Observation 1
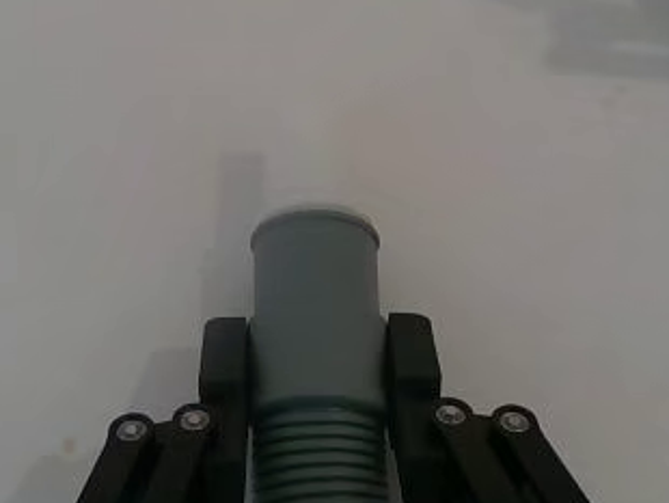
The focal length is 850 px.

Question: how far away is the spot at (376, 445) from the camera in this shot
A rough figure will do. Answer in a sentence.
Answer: From where the picture was taken, the spot at (376, 445) is about 0.14 m away.

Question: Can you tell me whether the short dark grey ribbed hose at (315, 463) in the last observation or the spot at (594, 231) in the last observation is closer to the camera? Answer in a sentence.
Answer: From the camera's viewpoint, the closer of the short dark grey ribbed hose at (315, 463) in the last observation and the spot at (594, 231) in the last observation is the short dark grey ribbed hose at (315, 463) in the last observation.

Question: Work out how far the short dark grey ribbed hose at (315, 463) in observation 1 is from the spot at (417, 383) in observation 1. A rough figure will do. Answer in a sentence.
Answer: The actual distance between the short dark grey ribbed hose at (315, 463) in observation 1 and the spot at (417, 383) in observation 1 is close to 0.02 m.

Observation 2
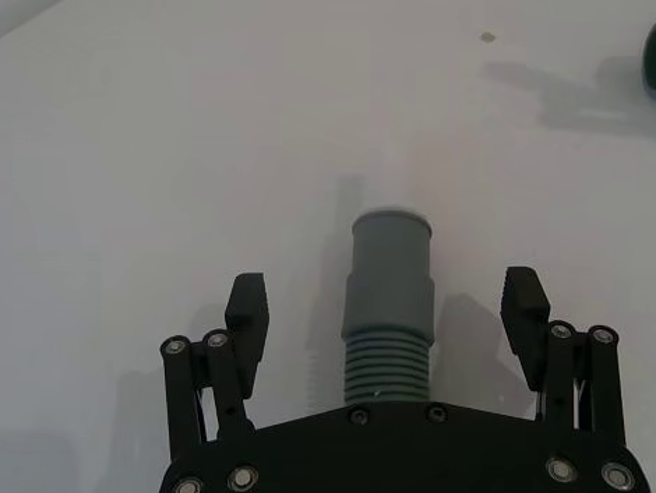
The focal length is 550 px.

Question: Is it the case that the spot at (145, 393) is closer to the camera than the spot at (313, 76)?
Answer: Yes

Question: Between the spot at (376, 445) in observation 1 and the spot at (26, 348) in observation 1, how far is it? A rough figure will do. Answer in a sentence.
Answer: The distance separating the spot at (26, 348) in observation 1 and the spot at (376, 445) in observation 1 is roughly 0.07 m.

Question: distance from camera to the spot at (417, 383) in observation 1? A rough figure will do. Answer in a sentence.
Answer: From the lens, the spot at (417, 383) in observation 1 is about 0.14 m away.

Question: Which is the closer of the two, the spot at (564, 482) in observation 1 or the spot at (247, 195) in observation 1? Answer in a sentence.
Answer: Of the spot at (564, 482) in observation 1 and the spot at (247, 195) in observation 1, nearest the camera position is the spot at (564, 482) in observation 1.

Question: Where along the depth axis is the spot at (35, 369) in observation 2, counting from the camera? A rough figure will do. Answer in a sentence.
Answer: The photo places the spot at (35, 369) in observation 2 at a depth of 0.17 m.

